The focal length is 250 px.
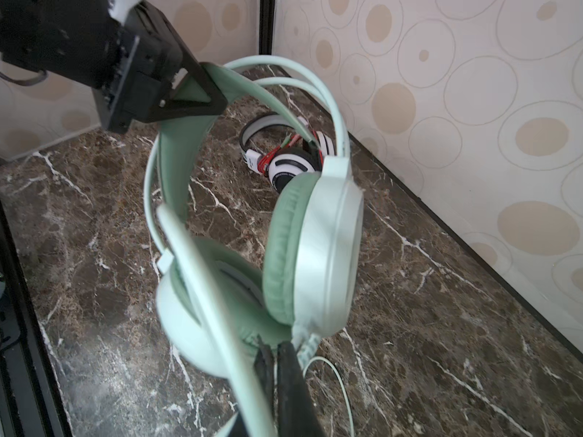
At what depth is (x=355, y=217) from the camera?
0.14m

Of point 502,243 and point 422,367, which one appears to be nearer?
point 422,367

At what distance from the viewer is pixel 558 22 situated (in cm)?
33.1

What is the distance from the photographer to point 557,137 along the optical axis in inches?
15.16

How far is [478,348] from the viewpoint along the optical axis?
450mm

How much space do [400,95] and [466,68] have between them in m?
0.12

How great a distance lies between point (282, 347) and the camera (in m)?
0.09

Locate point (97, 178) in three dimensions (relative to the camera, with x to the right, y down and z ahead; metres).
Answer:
(-0.398, -0.077, 0.477)

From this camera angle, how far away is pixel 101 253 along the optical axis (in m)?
0.42

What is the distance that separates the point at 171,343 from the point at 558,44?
0.67 metres

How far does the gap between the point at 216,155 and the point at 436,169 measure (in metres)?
0.48

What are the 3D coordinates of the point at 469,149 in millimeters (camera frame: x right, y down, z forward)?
(332, -122, 481)

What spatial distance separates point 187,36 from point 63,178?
42.3cm

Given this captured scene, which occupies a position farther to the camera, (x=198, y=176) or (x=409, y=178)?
(x=409, y=178)

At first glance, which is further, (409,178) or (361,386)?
(409,178)

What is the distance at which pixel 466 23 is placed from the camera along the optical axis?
39.6 cm

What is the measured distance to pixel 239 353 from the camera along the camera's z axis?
0.233 ft
